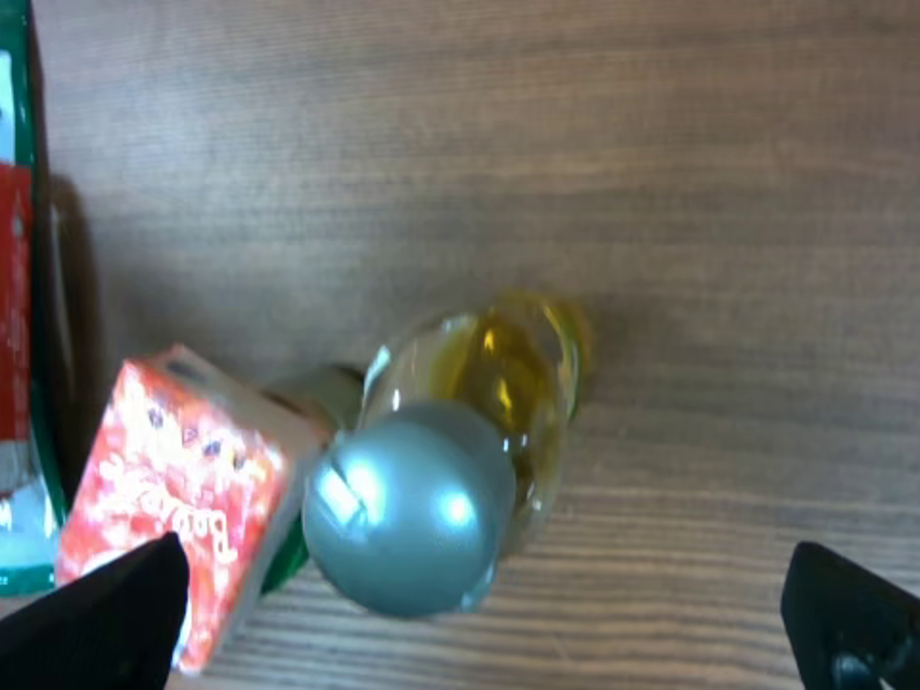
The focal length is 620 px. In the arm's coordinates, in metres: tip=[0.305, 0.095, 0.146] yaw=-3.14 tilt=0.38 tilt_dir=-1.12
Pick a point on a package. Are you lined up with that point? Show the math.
Package: pixel (204, 451)
Going straight down, the gripper lands at: (483, 571)
Offset right in the picture ≈ -0.079 m
Offset up in the picture ≈ 0.002 m
Picture right, in the arm's axes = (cos(yaw), sin(yaw)) = (cos(-3.14), sin(-3.14)) = (-1.000, -0.002)
Picture up, in the arm's axes = (-sin(yaw), cos(yaw)) = (0.002, -1.000)
Move = offset right × picture right + offset up × picture up = -0.079 × (-1.000, -0.002) + 0.002 × (0.002, -1.000) = (0.079, -0.002) m
Goal = tip + move = (0.305, 0.095) + (0.079, -0.002) = (0.384, 0.093) m
Length of the move = √(0.079² + (-0.002)²) = 0.079 m
Lined up (within 0.02 m)? 0.079 ≥ 0.02, so no
